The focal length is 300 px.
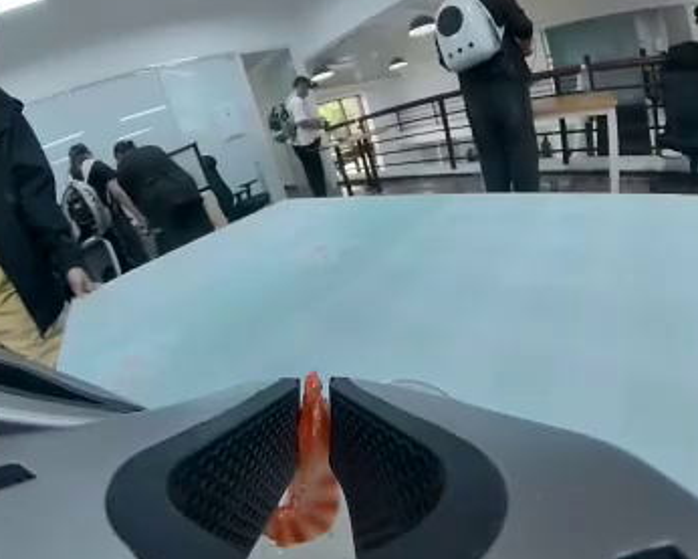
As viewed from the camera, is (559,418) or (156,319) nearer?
(559,418)

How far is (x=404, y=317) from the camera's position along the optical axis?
327 millimetres

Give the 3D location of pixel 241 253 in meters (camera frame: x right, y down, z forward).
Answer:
(-0.240, -0.055, 0.656)

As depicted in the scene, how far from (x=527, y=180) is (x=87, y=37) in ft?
13.556

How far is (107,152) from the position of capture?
7.942ft

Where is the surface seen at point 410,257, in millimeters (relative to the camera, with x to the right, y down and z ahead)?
(89, -31, 439)

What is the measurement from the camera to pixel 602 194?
41.4cm

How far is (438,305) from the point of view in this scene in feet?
1.078

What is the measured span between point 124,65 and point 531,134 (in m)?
3.729

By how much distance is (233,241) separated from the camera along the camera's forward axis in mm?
766

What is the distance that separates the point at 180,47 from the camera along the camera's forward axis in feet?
8.192

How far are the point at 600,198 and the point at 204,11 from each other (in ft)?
13.563

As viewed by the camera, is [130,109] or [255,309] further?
[130,109]

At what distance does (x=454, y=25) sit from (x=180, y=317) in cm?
178.8

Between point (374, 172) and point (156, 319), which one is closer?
point (156, 319)

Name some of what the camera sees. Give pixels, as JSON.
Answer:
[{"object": "shrimp", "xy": [311, 487]}]

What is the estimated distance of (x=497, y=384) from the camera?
226 millimetres

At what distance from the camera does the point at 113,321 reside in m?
0.493
